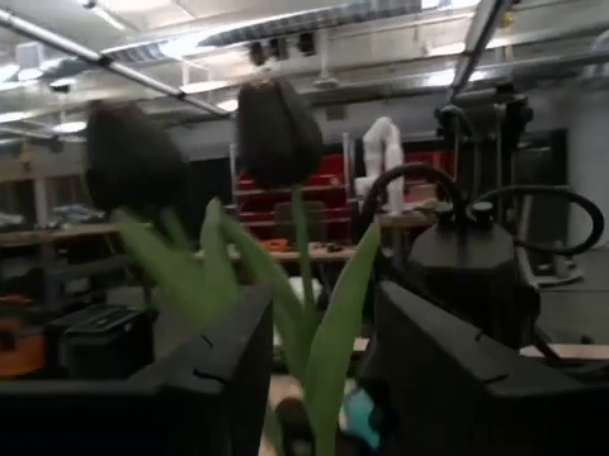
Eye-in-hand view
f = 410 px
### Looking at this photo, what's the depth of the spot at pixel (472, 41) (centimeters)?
333.3cm

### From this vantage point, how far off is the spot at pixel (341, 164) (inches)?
147.5in

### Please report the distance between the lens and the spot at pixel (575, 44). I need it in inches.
171.9in

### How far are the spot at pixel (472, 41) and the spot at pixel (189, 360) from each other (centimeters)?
385.9cm

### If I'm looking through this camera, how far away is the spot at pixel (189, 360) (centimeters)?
6.4cm

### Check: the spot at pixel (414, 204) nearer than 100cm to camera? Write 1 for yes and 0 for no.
0

